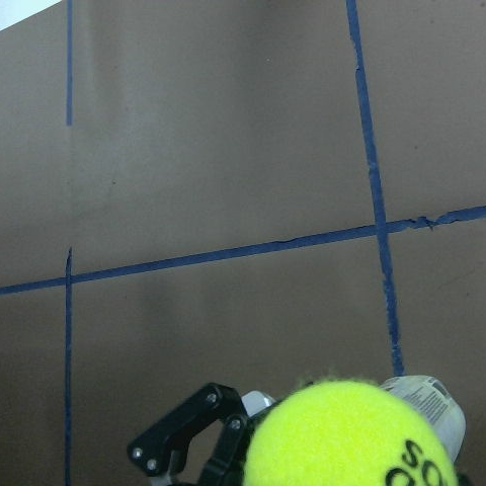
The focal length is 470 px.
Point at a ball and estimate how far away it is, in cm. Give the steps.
Position in the image: (337, 432)
Endpoints: (254, 433), (434, 433)
Span in pixels = 434 - 254 = 180 px
Real span: about 5.5 cm
Depth = focal length * real span / span in pixels = 470 * 5.5 / 180 = 14.4 cm
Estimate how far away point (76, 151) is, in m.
0.606
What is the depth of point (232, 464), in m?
0.222
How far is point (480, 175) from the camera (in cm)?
40.0
